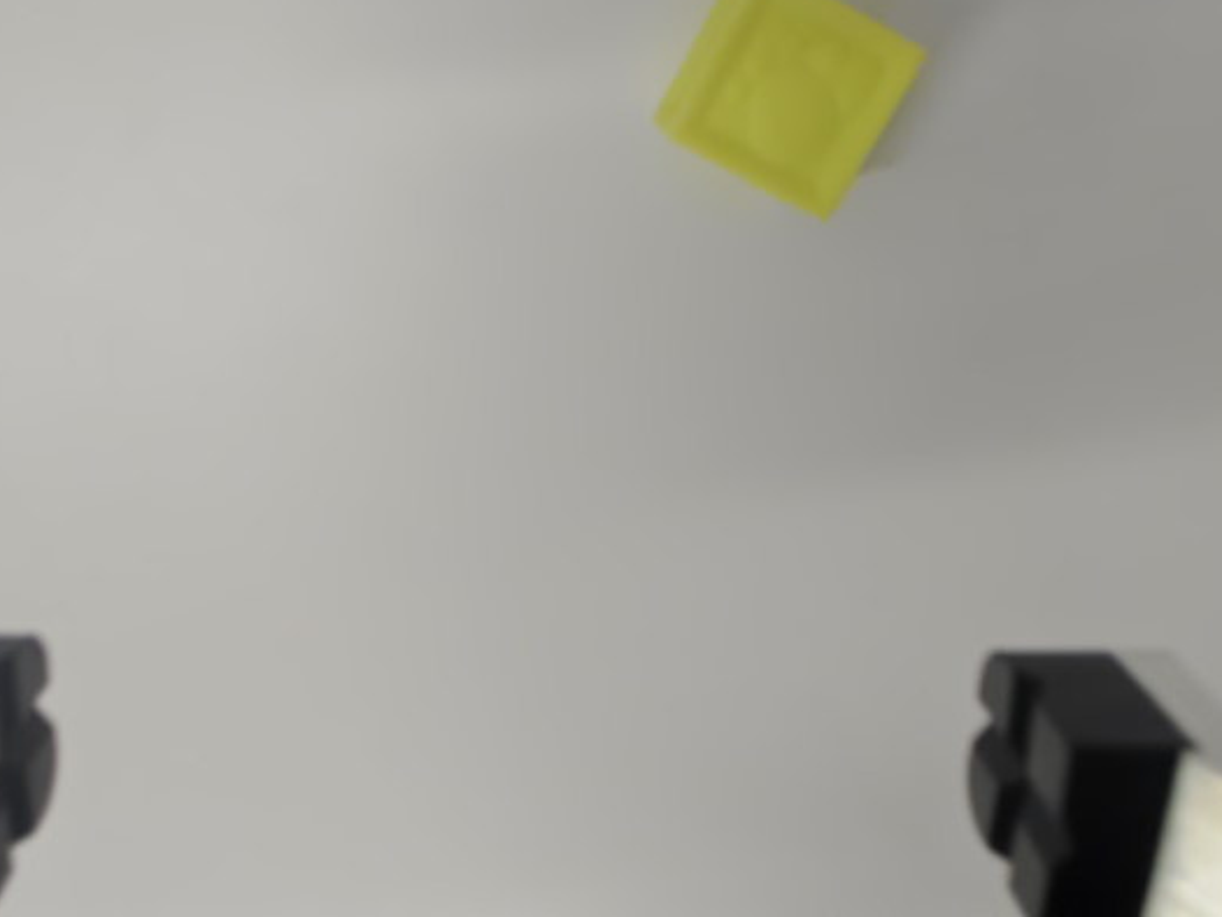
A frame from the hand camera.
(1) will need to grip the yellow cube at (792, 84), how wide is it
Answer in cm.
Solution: 5.9 cm wide.
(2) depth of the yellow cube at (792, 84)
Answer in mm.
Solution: Approximately 335 mm.
